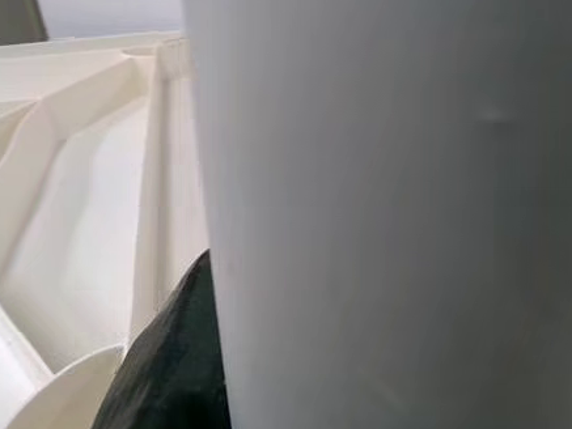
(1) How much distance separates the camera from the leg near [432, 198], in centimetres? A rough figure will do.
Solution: 5 centimetres
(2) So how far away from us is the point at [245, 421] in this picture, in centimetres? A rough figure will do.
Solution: 6 centimetres
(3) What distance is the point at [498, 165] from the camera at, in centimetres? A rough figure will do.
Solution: 5 centimetres
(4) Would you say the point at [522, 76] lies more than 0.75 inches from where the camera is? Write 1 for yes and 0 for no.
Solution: 1
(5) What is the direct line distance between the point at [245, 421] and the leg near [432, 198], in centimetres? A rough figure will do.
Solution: 3 centimetres
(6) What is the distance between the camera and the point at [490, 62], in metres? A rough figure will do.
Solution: 0.04 metres
